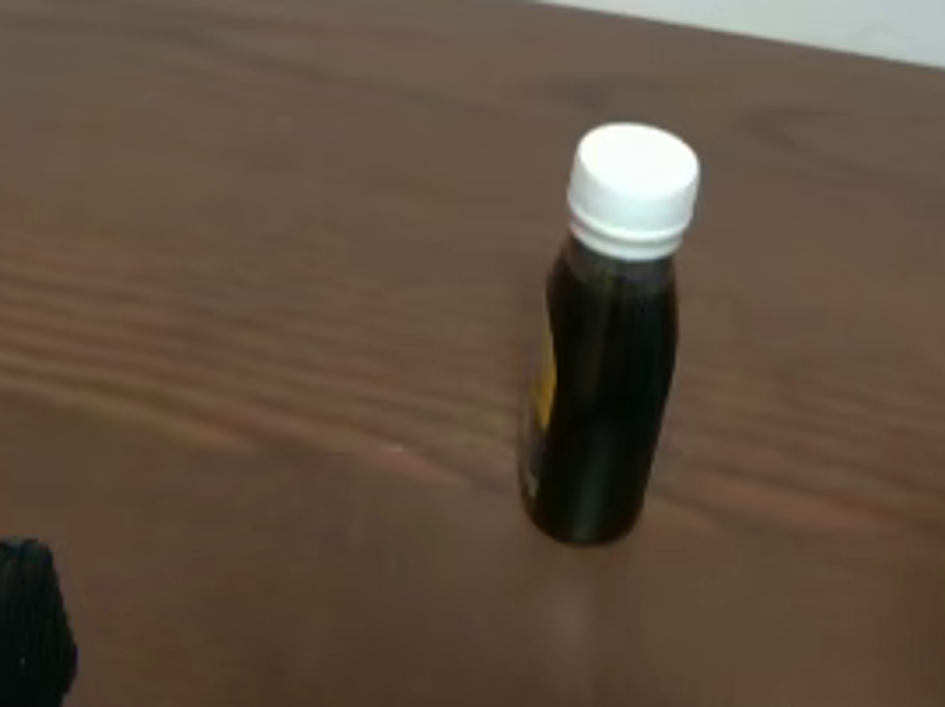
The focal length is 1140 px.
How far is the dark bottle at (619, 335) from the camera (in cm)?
28.0
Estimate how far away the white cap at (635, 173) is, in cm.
27.2
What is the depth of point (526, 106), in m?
0.522
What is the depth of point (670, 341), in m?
0.285
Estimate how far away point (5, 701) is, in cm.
8.7
